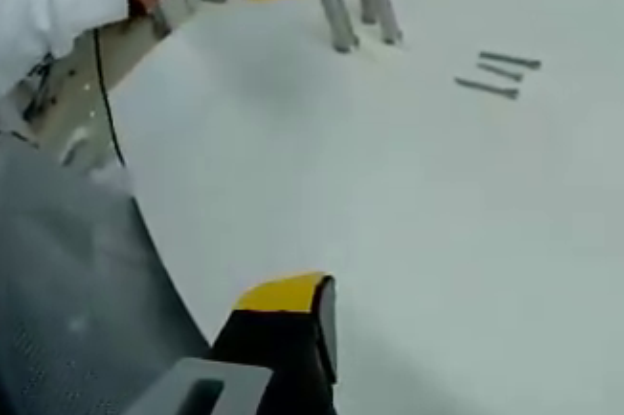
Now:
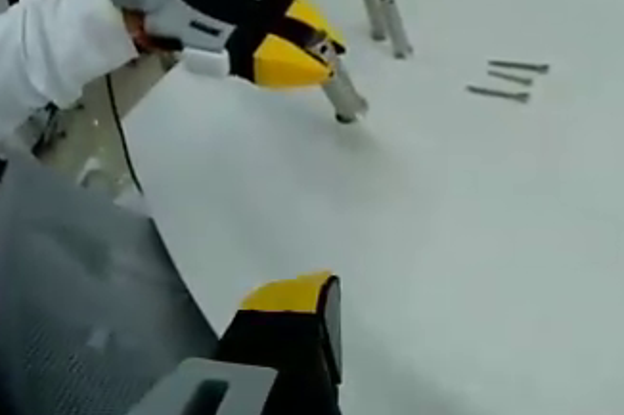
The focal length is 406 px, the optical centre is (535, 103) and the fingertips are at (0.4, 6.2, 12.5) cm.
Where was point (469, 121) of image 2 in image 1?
[458, 113]
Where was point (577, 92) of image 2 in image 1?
[570, 87]
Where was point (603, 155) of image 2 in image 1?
[593, 159]
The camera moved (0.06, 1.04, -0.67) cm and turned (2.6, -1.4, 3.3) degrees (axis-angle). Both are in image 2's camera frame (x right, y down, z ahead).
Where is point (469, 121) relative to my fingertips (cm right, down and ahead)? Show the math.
Same point in image 1: (458, 113)
Lens distortion: small
Without the rotation = (458, 113) rotated by (-2.6, 1.4, -3.3) degrees = (469, 136)
Disparity in y = 136 - 121 = 15 px
Pixels from centre = 136 - 103 = 33 px
Depth = (focal length × move down - pixels from centre × move ahead) / disparity = (406 × 1.04 - 33 × (-0.67)) / 15 = (422.24 - (-22.11)) / 15 = 444.35 / 15 = 29.6 cm
Right of the camera = (x - centre x) × depth / focal length = (469 - 535) × 29.6 / 406 = -4.8 cm
Down from the camera = (y - centre y) × depth / focal length = (121 - 103) × 29.6 / 406 = 1.3 cm
Offset = (right, down, depth) - fingertips = (-4.8, 1.3, 29.6) - (0.4, 6.2, 12.5) = (-5.2, -4.9, 17.1) cm
Between the fingers? no
